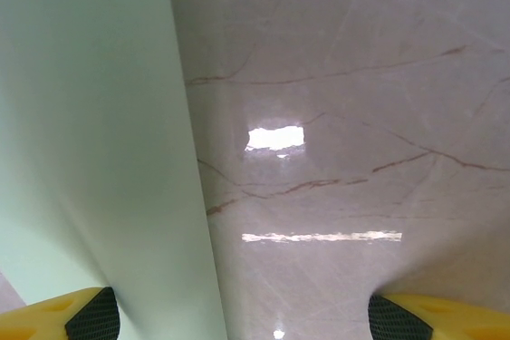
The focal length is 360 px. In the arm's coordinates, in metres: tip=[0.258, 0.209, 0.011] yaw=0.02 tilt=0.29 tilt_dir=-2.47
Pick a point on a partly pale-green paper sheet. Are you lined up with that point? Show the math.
Partly pale-green paper sheet: at (80, 196)
Going straight down, the gripper lands at: (252, 287)
Gap right in the image ≈ -0.042 m
Gap up in the image ≈ 0.027 m
Image right, in the arm's axes = (cos(yaw), sin(yaw)) = (cos(0.02), sin(0.02)) = (1.000, 0.020)
Image up, in the arm's axes = (-sin(yaw), cos(yaw)) = (-0.020, 1.000)
Move = gap right × image right + gap up × image up = -0.042 × (1.000, 0.020) + 0.027 × (-0.020, 1.000) = (-0.043, 0.026) m
Goal = tip + move = (0.258, 0.209) + (-0.043, 0.026) = (0.215, 0.235) m
Length of the move = √((-0.043)² + 0.026²) = 0.050 m
Lined up (within 0.02 m)? 0.050 ≥ 0.02, so no
